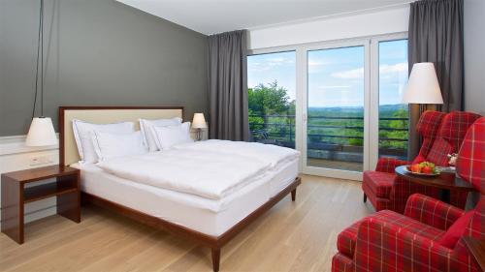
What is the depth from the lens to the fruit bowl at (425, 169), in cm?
218.2
